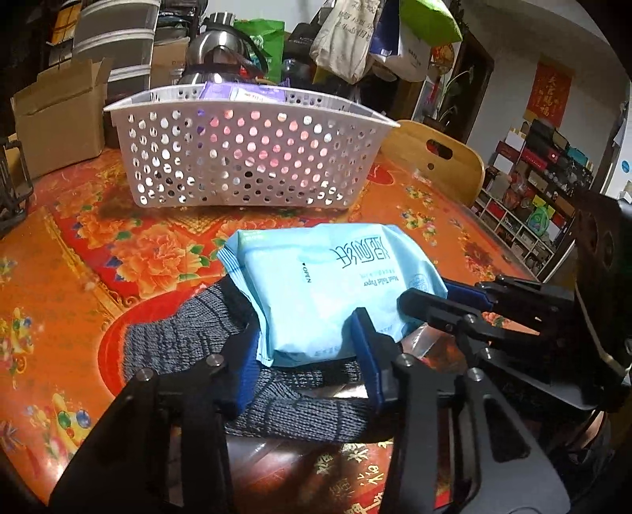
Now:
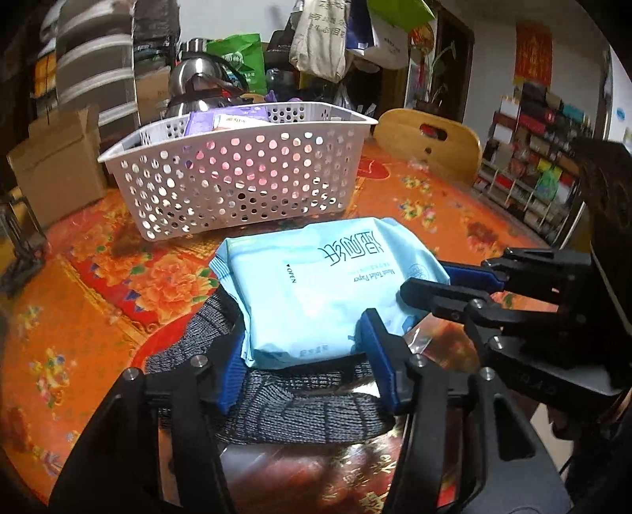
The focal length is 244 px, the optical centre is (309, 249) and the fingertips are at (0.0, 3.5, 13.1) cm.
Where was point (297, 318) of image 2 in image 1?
[313, 319]
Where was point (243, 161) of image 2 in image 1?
[258, 137]
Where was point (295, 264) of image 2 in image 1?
[310, 264]
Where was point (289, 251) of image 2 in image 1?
[304, 250]
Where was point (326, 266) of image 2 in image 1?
[338, 268]
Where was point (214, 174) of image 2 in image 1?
[224, 146]
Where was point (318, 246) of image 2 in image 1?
[330, 247]
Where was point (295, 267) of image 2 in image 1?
[310, 267]
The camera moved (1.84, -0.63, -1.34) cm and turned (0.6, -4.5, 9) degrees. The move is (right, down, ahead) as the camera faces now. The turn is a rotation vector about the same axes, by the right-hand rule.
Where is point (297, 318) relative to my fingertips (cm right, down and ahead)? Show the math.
In image 1: (313, 319)
Lens distortion: small
With the camera's turn undone = (313, 319) rotated by (-0.6, 4.5, -9) degrees = (343, 319)
Parallax in x = 343 - 297 = 46 px
Pixels from centre = 343 - 309 = 34 px
Depth = (focal length * move right - pixels from centre * move ahead) / parallax = (244 * 1.84 - 34 * (-1.34)) / 46 = (448.96 - (-45.56)) / 46 = 494.52 / 46 = 10.8 cm
Right of the camera = (x - centre x) * depth / focal length = (297 - 309) * 10.8 / 244 = -0.5 cm
Down from the camera = (y - centre y) * depth / focal length = (318 - 249) * 10.8 / 244 = 3.1 cm
Offset = (right, down, depth) - fingertips = (-0.5, 3.1, 10.8) - (0.0, 3.5, 13.1) = (-0.5, -0.4, -2.3) cm
Between the fingers? yes
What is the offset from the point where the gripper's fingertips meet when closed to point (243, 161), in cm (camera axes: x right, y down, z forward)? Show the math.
In image 1: (258, 137)
Lens distortion: small
With the camera's turn undone = (258, 137) rotated by (-0.6, 4.5, -9) degrees = (262, 149)
Parallax in x = 262 - 243 = 19 px
Pixels from centre = 262 - 309 = -47 px
Depth = (focal length * move right - pixels from centre * move ahead) / parallax = (244 * 1.84 - (-47) * (-1.34)) / 19 = (448.96 - 62.98) / 19 = 385.98 / 19 = 20.3 cm
Right of the camera ~ -6.0 cm
Down from the camera ~ -8.0 cm
Offset = (right, down, depth) - fingertips = (-6.0, -8.0, 20.3) - (0.0, 3.5, 13.1) = (-6.0, -11.5, 7.2) cm
Between the fingers? no
